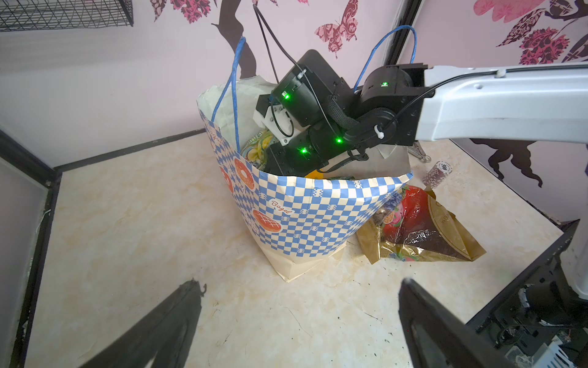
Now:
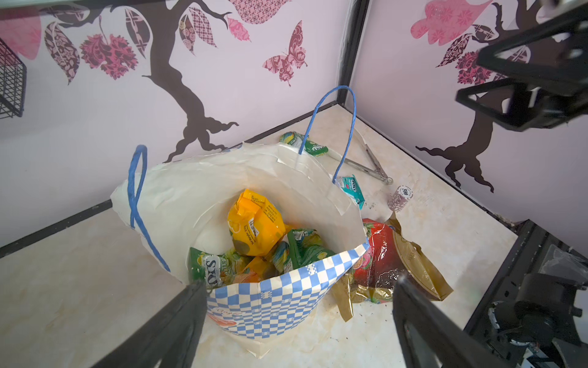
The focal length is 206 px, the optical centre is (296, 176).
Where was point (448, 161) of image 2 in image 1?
[494, 150]
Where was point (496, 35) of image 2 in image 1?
[575, 10]
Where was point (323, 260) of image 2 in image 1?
[369, 180]
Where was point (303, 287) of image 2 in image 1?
[349, 195]
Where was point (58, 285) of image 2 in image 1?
[126, 193]
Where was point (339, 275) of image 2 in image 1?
[381, 194]
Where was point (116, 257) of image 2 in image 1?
[171, 181]
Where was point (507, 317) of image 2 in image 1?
[540, 300]
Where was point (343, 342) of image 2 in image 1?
[365, 287]
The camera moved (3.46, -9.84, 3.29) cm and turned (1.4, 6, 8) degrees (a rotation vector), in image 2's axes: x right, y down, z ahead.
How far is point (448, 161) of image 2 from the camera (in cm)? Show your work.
Same point in image 1: (494, 150)
Lens distortion: small
With the camera's turn undone = (494, 150) rotated by (-1.4, -6, -8) degrees = (451, 134)
Disparity in y = 134 - 161 = -27 px
Pixels from centre = 134 - 176 = -42 px
Depth = (focal length * move down - pixels from centre * move ahead) / disparity = (206 * (-9.84) - (-42) * 3.29) / (-27) = (-2027.04 - (-138.18)) / (-27) = -1888.86 / (-27) = 70.0 cm
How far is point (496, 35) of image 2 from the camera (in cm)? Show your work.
Same point in image 1: (575, 10)
Lens distortion: small, but non-square pixels can throw off triangulation
Depth: about 49.9 cm
